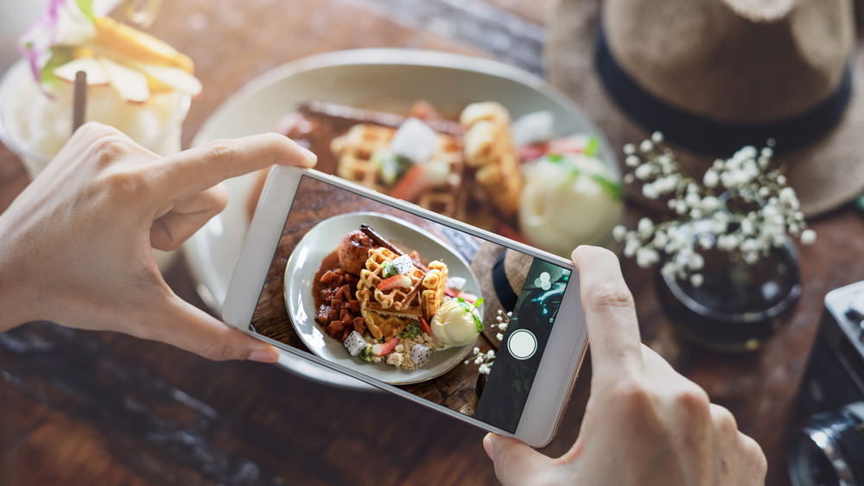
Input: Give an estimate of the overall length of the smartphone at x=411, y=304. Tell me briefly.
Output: About 0.155m.
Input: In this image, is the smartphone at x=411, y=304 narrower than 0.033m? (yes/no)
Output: No.
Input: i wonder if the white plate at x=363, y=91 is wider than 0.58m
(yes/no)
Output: No.
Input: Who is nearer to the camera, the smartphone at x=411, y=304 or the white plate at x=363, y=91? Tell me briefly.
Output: The smartphone is closer to the camera.
